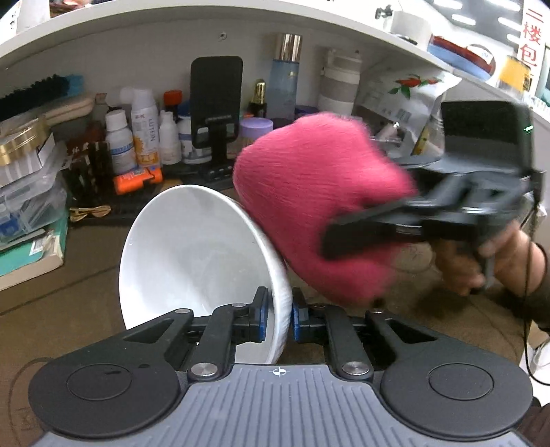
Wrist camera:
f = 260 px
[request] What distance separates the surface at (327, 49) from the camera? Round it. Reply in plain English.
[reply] Its depth is about 0.42 meters.
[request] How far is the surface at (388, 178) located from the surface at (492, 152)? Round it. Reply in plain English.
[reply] It's about 0.12 meters.
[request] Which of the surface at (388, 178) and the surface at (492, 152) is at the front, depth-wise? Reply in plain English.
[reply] It looks like the surface at (388, 178) is nearer.
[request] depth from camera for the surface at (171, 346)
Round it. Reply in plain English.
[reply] I'd say 0.07 meters.
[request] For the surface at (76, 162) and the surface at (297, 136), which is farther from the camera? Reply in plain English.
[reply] The surface at (76, 162) is farther.
